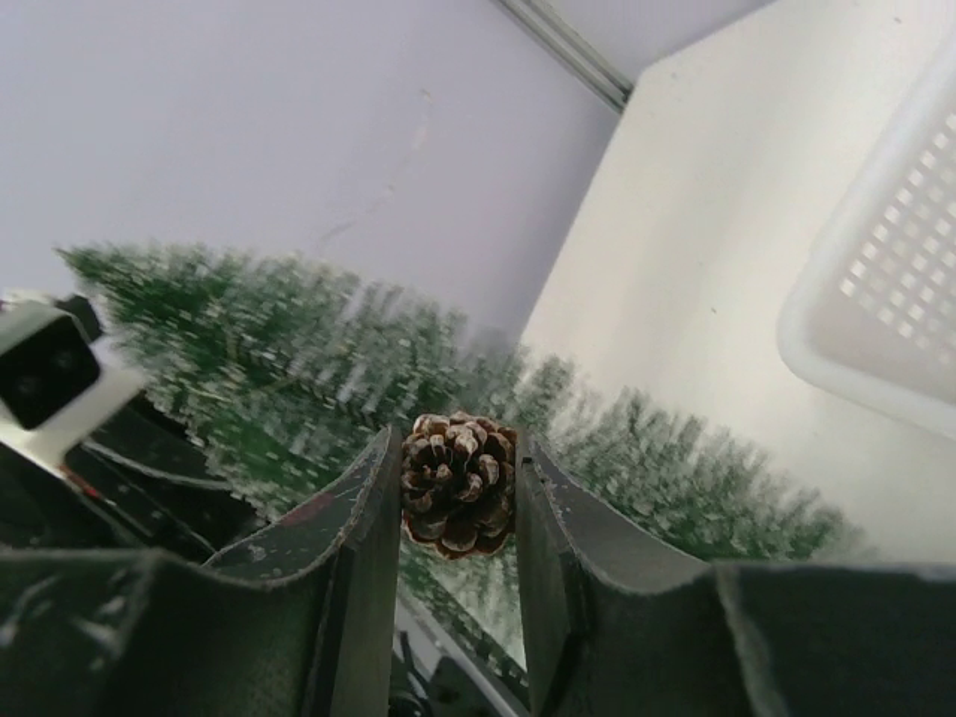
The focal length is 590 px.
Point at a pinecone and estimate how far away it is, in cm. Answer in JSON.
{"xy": [459, 454], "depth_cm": 13.9}
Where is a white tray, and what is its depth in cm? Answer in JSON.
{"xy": [868, 320], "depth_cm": 29.2}
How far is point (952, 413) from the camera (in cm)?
21.3
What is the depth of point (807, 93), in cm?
50.3
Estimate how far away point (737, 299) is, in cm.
46.7
